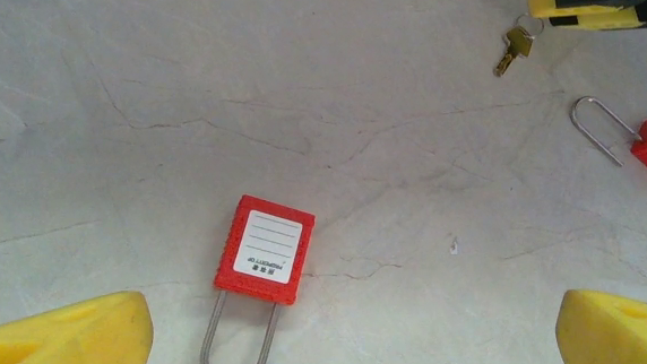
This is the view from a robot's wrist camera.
> If the photo were rotated 360 degrees, which side would the key at <518, 39> end up on, left or right?
right
> If this photo were flipped left-to-right, on which side would the key at <518, 39> appear, left or right?
left
